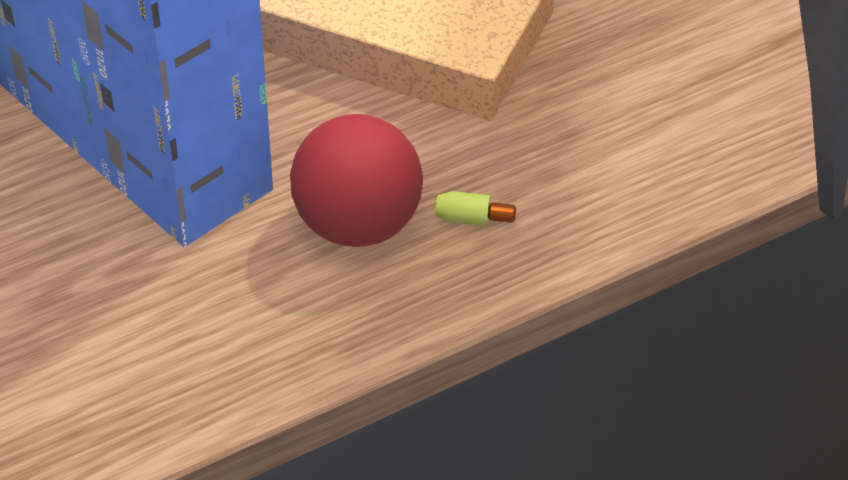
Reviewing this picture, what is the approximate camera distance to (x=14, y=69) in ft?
2.834

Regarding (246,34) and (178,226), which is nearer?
(246,34)

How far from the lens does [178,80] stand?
741mm

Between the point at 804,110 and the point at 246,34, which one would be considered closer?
the point at 246,34

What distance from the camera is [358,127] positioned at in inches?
30.96

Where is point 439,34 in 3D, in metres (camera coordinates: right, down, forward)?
(0.008, -0.110, 0.881)

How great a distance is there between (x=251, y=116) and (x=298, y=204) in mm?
48

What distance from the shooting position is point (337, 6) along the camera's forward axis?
35.22 inches

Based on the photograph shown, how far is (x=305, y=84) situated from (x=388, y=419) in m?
1.034

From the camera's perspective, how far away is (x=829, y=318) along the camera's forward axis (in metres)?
2.002

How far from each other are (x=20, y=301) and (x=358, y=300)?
0.536 feet

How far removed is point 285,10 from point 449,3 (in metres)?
0.089

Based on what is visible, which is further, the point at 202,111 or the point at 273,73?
the point at 273,73

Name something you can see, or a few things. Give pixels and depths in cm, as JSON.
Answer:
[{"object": "ball", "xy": [356, 180], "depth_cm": 77.5}]

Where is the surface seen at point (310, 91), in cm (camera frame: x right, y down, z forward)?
(-6.2, -8.1, 89.5)

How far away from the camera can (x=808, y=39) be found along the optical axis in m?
0.663

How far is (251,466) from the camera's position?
2.488ft

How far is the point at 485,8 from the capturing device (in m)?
0.896
